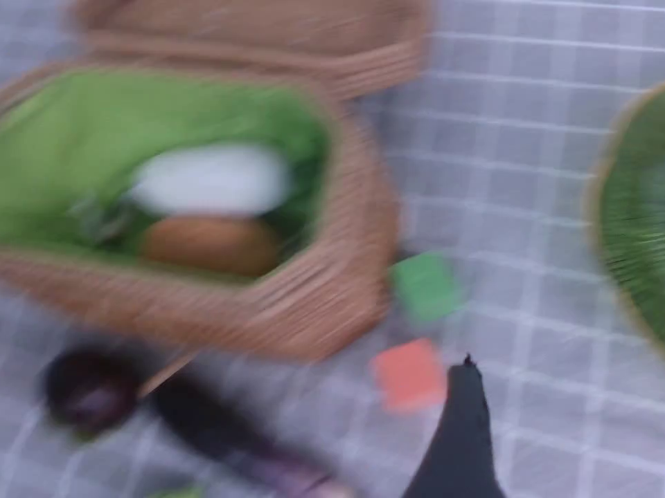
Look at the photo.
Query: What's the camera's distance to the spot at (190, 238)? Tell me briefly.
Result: Estimated at 42.7 centimeters.
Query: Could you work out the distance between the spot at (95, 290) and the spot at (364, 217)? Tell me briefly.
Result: About 16.2 centimeters apart.
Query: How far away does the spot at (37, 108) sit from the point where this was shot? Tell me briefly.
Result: It's about 44.4 centimeters away.
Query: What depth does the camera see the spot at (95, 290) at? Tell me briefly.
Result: 37.9 centimeters from the camera.
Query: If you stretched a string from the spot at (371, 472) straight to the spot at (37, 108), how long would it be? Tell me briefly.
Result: ~32.7 centimeters
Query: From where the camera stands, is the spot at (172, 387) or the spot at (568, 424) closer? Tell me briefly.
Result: The spot at (568, 424), by the look of it.
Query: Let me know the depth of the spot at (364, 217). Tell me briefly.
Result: It's about 35.6 centimeters away.
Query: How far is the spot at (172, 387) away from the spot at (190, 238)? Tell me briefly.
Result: 10.8 centimeters or so.
